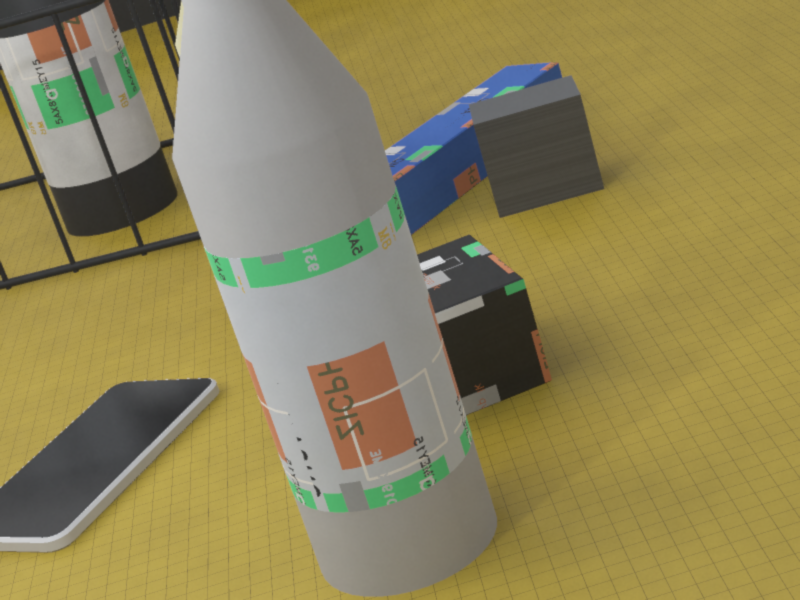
sensor-to-phone near [96, 461] distance (centimetres)	80.1
pixel [271, 288] distance from viewpoint (centimetres)	58.0
distance the phone near [96, 461] to the block near [536, 146] (centimetres)	32.9
Distance (pixel [520, 72], pixel [143, 104]) (centimetres)	28.2
